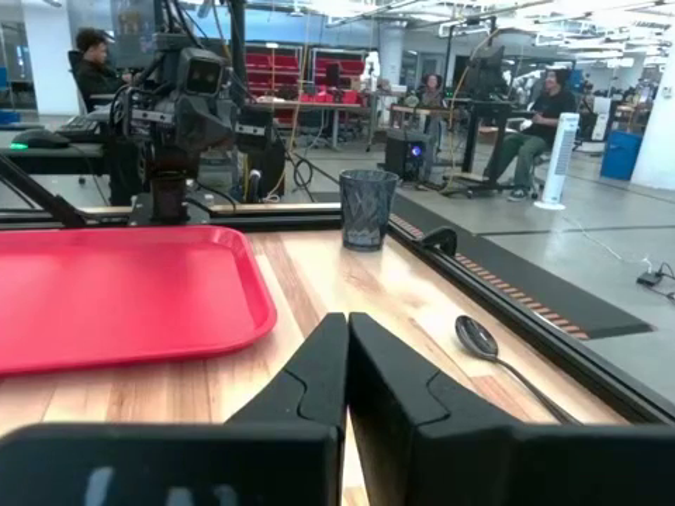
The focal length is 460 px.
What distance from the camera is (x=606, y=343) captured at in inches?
84.99

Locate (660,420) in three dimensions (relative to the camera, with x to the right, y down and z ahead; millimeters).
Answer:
(240, 126, 357)

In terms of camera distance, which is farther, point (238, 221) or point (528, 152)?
point (528, 152)

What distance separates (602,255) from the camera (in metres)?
3.232

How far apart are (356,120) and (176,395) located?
477.5cm

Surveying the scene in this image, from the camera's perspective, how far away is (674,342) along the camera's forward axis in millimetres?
2214

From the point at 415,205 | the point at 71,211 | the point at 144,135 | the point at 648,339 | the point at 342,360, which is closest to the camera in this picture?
the point at 342,360

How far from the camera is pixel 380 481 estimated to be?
0.251 feet

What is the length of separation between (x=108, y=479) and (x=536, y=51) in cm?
571.1

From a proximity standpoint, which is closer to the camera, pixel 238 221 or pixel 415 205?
pixel 238 221

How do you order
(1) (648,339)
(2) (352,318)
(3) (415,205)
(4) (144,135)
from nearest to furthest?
(2) (352,318) < (4) (144,135) < (1) (648,339) < (3) (415,205)

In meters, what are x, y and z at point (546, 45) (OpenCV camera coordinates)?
(2.162, -2.158, 4.915)

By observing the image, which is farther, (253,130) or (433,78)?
(433,78)

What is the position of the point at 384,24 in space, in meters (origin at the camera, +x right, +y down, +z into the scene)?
(0.476, -2.346, 4.740)

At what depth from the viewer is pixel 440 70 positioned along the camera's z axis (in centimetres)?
491.9

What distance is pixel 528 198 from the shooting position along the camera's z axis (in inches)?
181.22

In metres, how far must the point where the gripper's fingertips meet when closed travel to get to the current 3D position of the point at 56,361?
0.357

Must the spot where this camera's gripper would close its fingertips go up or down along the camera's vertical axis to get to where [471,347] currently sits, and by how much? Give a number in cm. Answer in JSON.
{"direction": "down", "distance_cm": 7.1}

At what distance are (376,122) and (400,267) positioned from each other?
450.9cm

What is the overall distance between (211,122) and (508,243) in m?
3.144

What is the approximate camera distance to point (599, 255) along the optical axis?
127.12 inches

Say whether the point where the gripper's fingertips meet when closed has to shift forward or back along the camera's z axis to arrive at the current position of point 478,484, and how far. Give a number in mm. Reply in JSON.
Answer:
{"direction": "back", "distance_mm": 66}

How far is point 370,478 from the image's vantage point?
0.082 meters

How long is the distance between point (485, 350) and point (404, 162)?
14.629 ft

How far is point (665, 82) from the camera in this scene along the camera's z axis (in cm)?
467.6

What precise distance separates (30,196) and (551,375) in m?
0.699

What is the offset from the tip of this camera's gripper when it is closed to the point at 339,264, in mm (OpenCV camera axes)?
(0, -2, 535)
